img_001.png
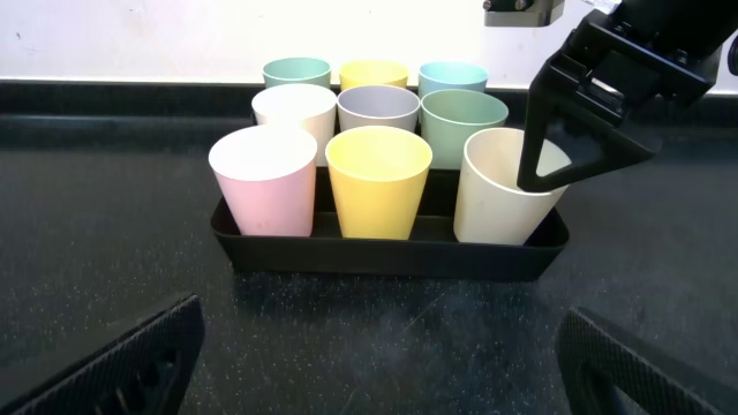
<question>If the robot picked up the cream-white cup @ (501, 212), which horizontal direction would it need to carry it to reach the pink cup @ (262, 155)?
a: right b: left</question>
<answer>b</answer>
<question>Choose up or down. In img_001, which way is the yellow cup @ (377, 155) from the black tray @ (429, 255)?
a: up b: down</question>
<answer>a</answer>
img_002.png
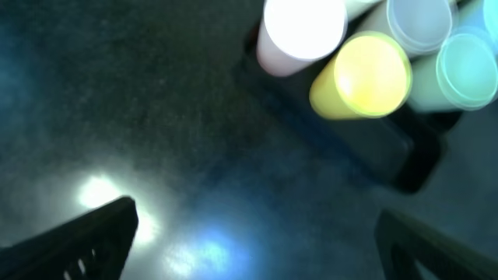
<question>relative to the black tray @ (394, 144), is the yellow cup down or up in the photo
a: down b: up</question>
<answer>b</answer>
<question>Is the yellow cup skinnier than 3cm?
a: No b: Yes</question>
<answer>a</answer>
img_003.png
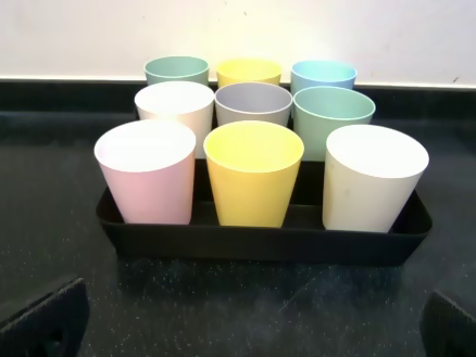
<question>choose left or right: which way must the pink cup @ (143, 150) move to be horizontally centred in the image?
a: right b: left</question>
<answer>a</answer>
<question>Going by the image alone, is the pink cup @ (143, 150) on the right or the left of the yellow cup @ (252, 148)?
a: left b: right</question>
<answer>a</answer>
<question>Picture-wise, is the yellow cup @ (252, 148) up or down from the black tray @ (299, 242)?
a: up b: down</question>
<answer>a</answer>
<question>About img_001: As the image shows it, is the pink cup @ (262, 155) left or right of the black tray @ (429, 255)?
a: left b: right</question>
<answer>a</answer>
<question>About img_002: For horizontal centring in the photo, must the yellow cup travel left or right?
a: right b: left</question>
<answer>b</answer>
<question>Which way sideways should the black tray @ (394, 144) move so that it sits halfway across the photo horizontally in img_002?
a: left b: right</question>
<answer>a</answer>
